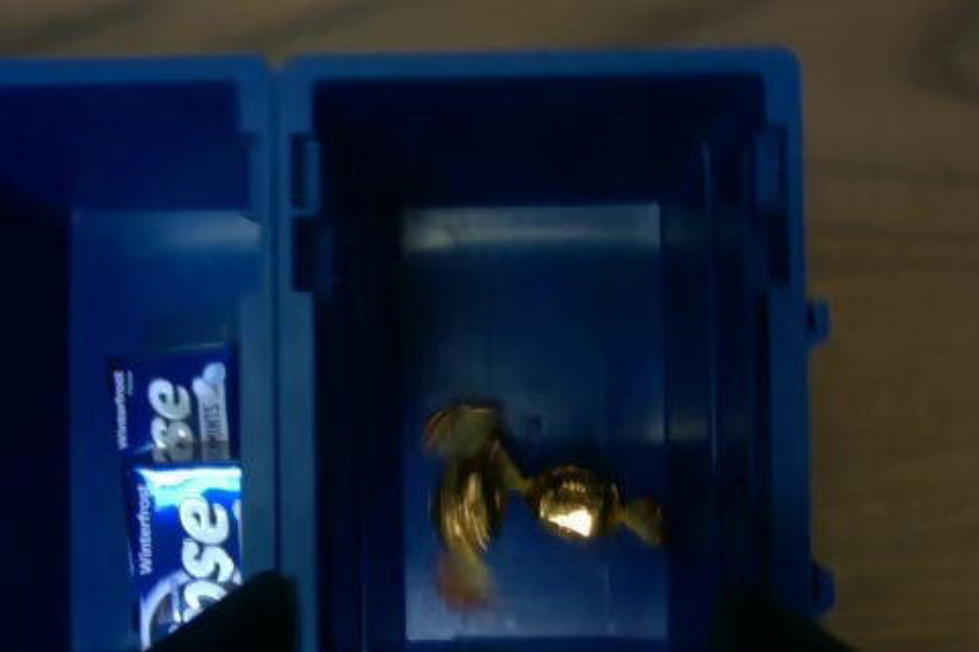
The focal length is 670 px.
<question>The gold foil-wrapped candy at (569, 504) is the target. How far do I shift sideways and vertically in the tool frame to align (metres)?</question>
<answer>Right 0.015 m, down 0.051 m</answer>
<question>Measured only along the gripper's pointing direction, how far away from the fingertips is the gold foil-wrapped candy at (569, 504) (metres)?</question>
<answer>0.078 m</answer>
